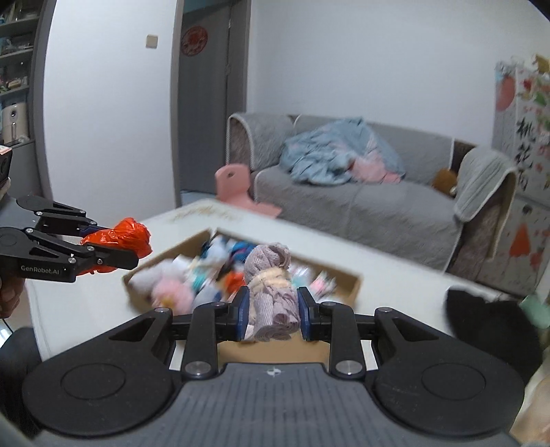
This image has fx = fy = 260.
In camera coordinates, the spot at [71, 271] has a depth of thirteen centimetres.
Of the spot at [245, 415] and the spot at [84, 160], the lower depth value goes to the spot at [245, 415].
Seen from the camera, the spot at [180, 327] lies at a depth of nine centimetres.
